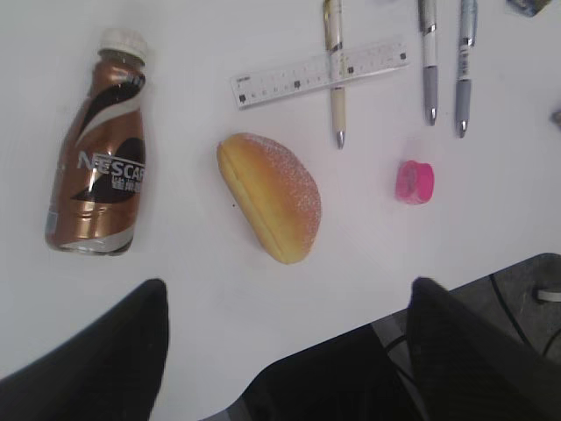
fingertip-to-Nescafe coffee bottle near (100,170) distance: 21.8 centimeters
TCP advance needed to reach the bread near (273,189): 20.2 centimeters
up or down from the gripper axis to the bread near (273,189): down
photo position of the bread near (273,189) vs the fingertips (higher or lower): higher
